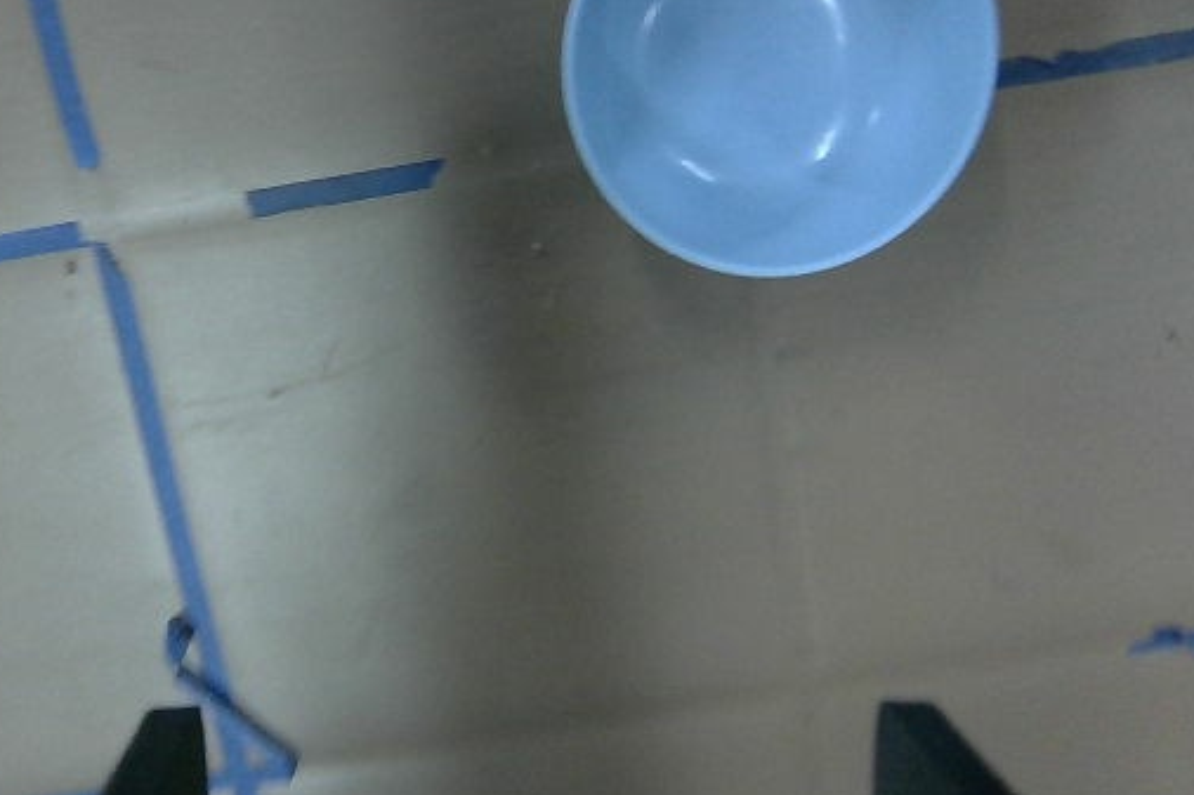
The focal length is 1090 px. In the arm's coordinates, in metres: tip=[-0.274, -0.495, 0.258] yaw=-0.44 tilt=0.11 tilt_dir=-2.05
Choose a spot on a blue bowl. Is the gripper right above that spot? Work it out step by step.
Blue bowl: at (777, 57)
Spot straight below the gripper: (497, 324)
Error right in the picture: about 0.099 m
Error up in the picture: about 0.099 m
Picture right, in the arm's axes = (cos(yaw), sin(yaw)) = (cos(-0.44), sin(-0.44)) = (0.905, -0.426)
Picture up, in the arm's axes = (-sin(yaw), cos(yaw)) = (0.426, 0.905)
Move = error right * picture right + error up * picture up = 0.099 * (0.905, -0.426) + 0.099 * (0.426, 0.905) = (0.132, 0.047) m
Target = tip + move = (-0.274, -0.495) + (0.132, 0.047) = (-0.142, -0.448) m
Length of the move = sqrt(0.132^2 + 0.047^2) = 0.140 m
Lined up (within 0.02 m)? 0.140 >= 0.02, so no
